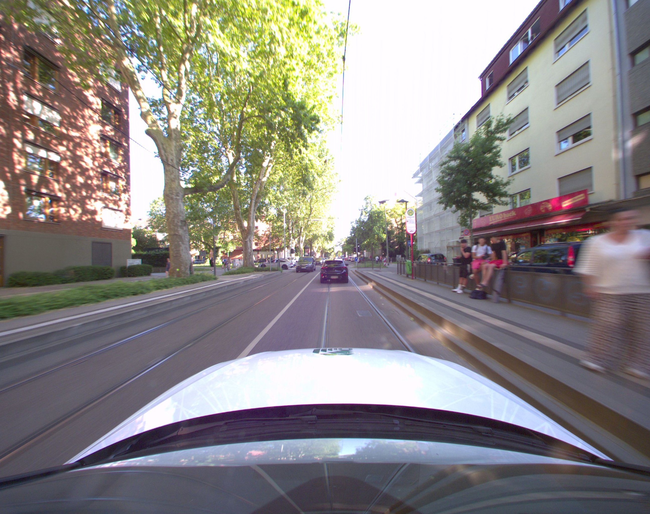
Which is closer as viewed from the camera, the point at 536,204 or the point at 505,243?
the point at 505,243

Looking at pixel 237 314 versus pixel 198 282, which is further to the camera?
pixel 198 282

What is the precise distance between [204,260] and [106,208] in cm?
1191

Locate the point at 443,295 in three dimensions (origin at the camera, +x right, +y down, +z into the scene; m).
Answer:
(3.41, 1.18, 7.28)

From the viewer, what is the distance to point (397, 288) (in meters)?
8.92

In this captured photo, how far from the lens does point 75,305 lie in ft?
22.7

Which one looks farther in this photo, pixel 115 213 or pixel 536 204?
pixel 115 213

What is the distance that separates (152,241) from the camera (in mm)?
55047

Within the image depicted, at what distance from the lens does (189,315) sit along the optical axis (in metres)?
6.93

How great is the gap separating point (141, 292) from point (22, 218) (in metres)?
13.8

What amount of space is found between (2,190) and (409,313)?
23.2 m

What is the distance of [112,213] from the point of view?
21.3 m

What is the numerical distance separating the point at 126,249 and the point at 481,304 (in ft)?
92.8

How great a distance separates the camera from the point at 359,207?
162 feet

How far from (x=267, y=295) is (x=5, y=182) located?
18050mm

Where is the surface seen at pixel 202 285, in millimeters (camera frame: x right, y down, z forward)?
(-6117, 1421, 11738)

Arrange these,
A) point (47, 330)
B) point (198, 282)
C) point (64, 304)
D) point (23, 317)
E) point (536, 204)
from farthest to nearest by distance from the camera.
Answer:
point (536, 204) > point (198, 282) > point (64, 304) > point (23, 317) > point (47, 330)

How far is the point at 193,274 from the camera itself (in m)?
13.4

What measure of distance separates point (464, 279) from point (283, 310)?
5878mm

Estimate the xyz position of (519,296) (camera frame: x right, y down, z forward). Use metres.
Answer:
(4.66, 0.98, 5.94)

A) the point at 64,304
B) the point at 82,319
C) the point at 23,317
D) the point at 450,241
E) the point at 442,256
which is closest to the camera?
the point at 82,319

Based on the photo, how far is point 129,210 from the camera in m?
23.2

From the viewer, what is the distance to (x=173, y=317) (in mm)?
6594
